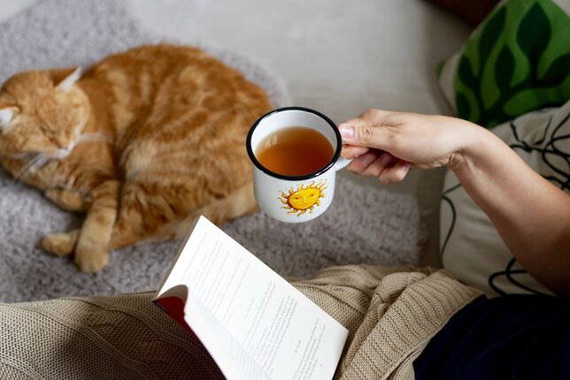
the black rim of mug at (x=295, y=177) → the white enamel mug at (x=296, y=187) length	0.5 inches
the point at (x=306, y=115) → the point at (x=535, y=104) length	16.9 inches
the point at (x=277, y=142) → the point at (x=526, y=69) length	17.3 inches
